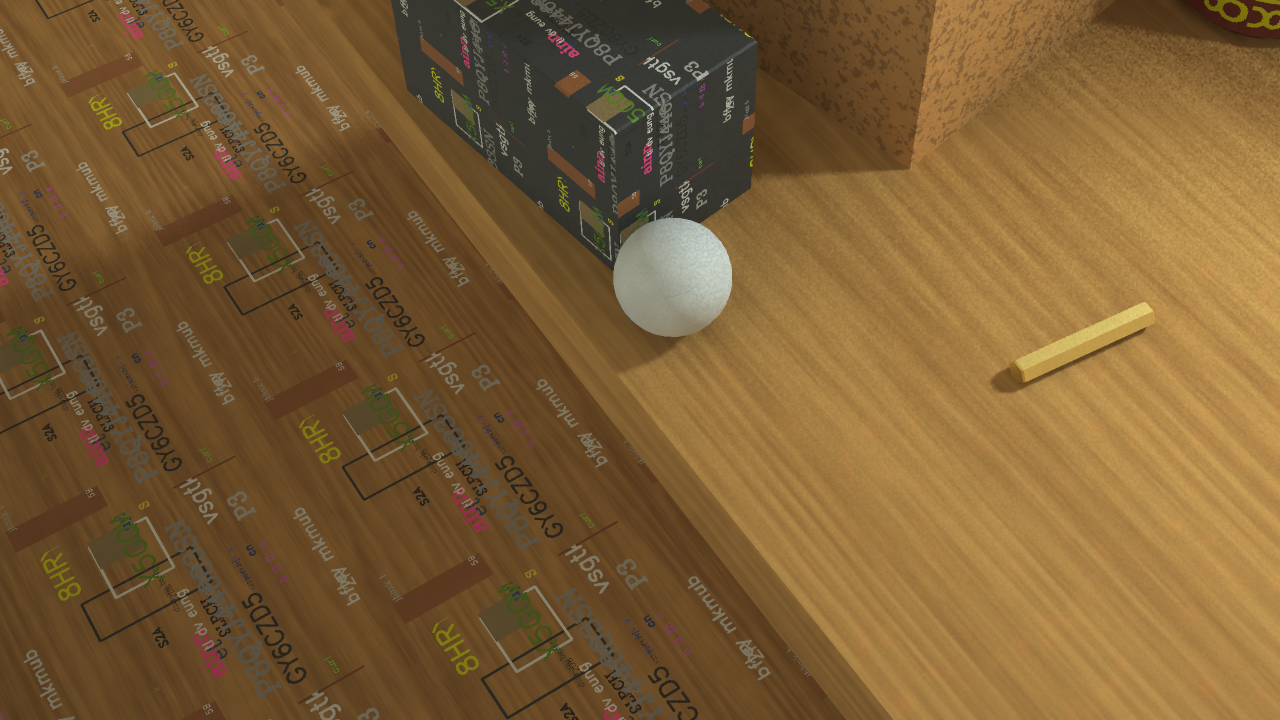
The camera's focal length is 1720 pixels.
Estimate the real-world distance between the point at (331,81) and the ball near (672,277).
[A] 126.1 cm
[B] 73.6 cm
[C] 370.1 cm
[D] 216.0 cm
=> A
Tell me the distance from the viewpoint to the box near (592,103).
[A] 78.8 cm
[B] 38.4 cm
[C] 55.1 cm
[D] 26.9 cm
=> C
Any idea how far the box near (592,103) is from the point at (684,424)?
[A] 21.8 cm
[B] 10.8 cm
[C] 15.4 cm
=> B
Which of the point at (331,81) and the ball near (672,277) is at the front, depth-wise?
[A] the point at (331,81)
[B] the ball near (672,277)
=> B
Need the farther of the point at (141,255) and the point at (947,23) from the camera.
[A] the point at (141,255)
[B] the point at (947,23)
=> A
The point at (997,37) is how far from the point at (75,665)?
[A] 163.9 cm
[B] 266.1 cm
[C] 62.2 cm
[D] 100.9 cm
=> D
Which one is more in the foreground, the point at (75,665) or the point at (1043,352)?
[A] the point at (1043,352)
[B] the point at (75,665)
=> A
